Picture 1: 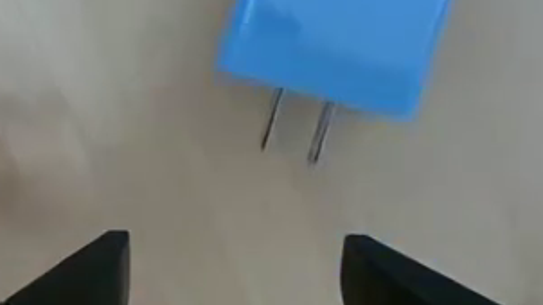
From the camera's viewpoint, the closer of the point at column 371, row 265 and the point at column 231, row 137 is the point at column 371, row 265.
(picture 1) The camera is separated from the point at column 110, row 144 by 15.2 cm.
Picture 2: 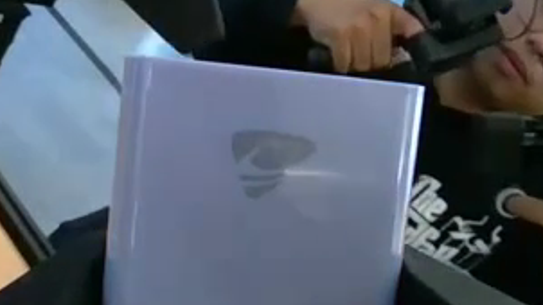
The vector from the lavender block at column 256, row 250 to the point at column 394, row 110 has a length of 2.9 cm.
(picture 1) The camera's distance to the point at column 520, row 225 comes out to 17.1 cm.
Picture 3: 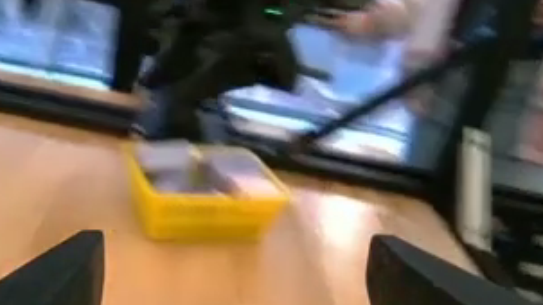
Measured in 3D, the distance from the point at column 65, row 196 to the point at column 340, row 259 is 29.4 cm.
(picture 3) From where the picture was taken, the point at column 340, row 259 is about 62.6 cm away.
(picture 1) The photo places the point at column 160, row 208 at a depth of 15.6 cm.
